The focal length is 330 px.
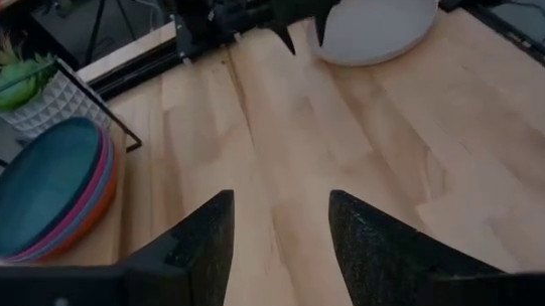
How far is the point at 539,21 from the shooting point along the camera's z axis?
5.448 ft

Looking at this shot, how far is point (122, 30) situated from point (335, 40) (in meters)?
2.959

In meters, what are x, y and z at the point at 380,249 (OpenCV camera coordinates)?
(0.024, 0.021, 0.073)

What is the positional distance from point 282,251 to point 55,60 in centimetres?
48.2

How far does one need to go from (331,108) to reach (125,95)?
43.7cm

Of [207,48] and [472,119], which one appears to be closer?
[472,119]

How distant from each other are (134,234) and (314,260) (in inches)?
9.72

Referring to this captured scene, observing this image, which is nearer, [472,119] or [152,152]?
[472,119]

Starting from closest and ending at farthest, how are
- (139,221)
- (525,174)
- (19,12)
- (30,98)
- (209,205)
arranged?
1. (209,205)
2. (525,174)
3. (139,221)
4. (30,98)
5. (19,12)

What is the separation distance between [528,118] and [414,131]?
109 millimetres

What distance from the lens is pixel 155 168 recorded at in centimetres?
49.0

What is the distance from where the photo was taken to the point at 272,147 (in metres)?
0.438

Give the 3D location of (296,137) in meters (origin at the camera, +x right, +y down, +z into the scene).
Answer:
(0.031, -0.021, 0.433)

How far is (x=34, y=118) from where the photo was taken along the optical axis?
19.84 inches

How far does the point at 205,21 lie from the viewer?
0.588 meters

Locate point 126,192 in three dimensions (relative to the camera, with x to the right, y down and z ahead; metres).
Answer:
(-0.220, 0.060, 0.480)

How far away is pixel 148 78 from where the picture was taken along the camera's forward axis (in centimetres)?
65.5

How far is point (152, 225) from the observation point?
425 mm

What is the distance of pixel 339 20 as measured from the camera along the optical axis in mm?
553

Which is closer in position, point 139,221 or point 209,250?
point 209,250

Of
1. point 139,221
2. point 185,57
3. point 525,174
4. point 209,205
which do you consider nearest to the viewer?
point 209,205

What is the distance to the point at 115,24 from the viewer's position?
120.05 inches

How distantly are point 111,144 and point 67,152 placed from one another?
0.081 metres
